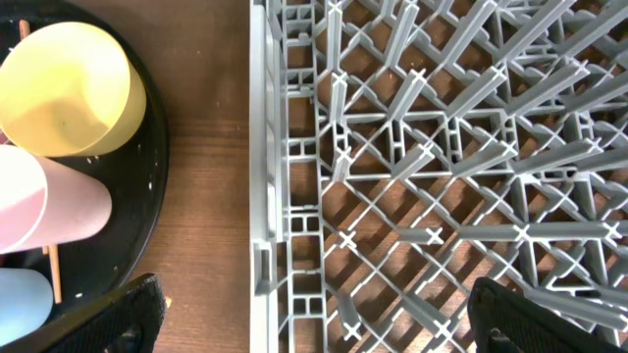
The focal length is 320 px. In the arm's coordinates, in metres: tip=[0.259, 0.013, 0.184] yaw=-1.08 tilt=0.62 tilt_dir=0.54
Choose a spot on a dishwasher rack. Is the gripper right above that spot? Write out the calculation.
Dishwasher rack: pixel (265, 147)
Spot straight below the gripper: (319, 257)
Gap right in the image ≈ -0.033 m
Gap up in the image ≈ 0.073 m
Image right, in the arm's axes = (cos(yaw), sin(yaw)) = (cos(-1.08), sin(-1.08)) = (0.471, -0.882)
Image up, in the arm's axes = (-sin(yaw), cos(yaw)) = (0.882, 0.471)
Move = gap right · image right + gap up · image up = -0.033 · (0.471, -0.882) + 0.073 · (0.882, 0.471) = (0.049, 0.063) m
Goal = tip + move = (0.259, 0.013) + (0.049, 0.063) = (0.308, 0.076) m
Length of the move = √(0.049² + 0.063²) = 0.080 m
Lined up (within 0.02 m)? 0.080 ≥ 0.02, so no
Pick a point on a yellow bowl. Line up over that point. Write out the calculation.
Yellow bowl: pixel (68, 88)
Spot straight below the gripper: (319, 257)
Gap right in the image ≈ -0.253 m
Gap up in the image ≈ 0.161 m
Image right, in the arm's axes = (cos(yaw), sin(yaw)) = (cos(-1.08), sin(-1.08)) = (0.471, -0.882)
Image up, in the arm's axes = (-sin(yaw), cos(yaw)) = (0.882, 0.471)
Move = gap right · image right + gap up · image up = -0.253 · (0.471, -0.882) + 0.161 · (0.882, 0.471) = (0.023, 0.299) m
Goal = tip + move = (0.259, 0.013) + (0.023, 0.299) = (0.282, 0.312) m
Length of the move = √(0.023² + 0.299²) = 0.300 m
Lined up to begin with (within 0.02 m)? 0.300 ≥ 0.02, so no
